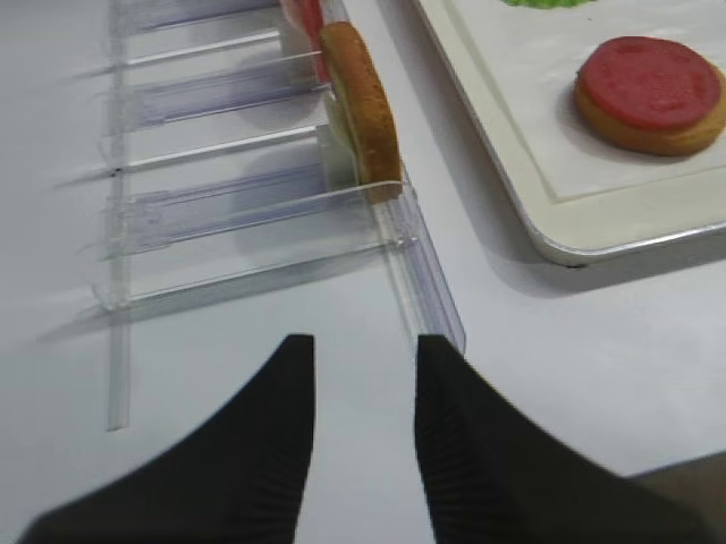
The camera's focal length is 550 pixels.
### Which has the larger distance to the camera, the spot at (388, 448) or the spot at (289, 149)?
spot at (289, 149)

### From the camera, how far is the spot at (49, 382)? Give it in centimetres. Number only.
29.2

### From the spot at (289, 149), how far is the spot at (262, 204)? Give it in centimetres. Number only.
4.8

### Camera-to-spot at (25, 37) range? Give it in centimetres. Number only.
45.6

### How far is the spot at (65, 458) from where the picture was taken? Give it in centimetres. Number only.
27.0

### Check: the spot at (301, 181) nearer than 90 cm to camera? Reply YES or NO.
YES.

